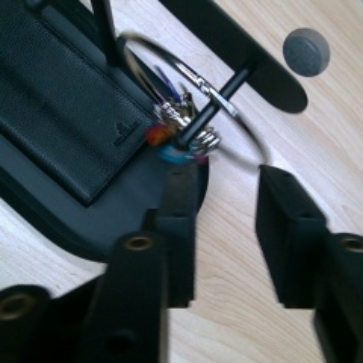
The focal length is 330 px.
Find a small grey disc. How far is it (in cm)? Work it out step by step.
Position in the image: (307, 50)
Edges: (306, 27), (306, 76)
Apparent span = 76 − 27 = 49 px
Physical span ≈ 4.9 cm
Distance from the camera = focal length × physical span / apparent span = 330 × 4.9 / 49 = 33.0 cm
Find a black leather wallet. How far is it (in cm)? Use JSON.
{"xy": [30, 83], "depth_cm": 28.3}
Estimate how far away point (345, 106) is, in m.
0.328
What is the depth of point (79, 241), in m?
0.283
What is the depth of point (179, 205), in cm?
8.4
